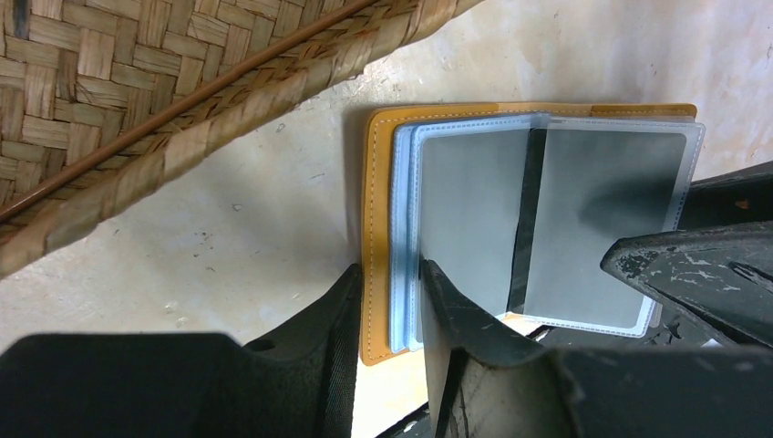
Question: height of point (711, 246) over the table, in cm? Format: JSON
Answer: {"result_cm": 6.9}

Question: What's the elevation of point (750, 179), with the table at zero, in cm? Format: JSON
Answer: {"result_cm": 5.8}

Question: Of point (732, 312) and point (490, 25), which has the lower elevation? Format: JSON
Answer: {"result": "point (490, 25)"}

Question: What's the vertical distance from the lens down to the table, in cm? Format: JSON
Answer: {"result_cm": 12.8}

